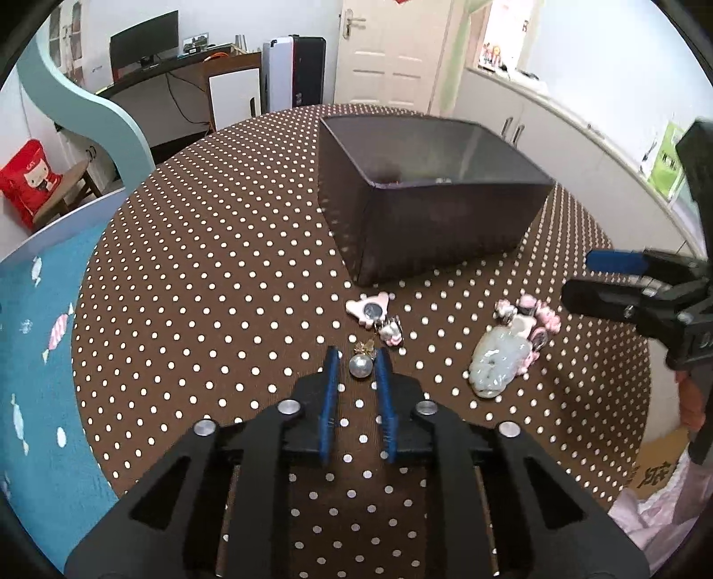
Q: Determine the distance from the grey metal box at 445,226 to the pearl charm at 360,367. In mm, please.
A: 85
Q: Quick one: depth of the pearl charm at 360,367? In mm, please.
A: 123
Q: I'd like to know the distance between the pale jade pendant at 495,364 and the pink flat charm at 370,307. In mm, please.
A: 74
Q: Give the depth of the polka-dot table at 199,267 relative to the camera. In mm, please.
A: 155
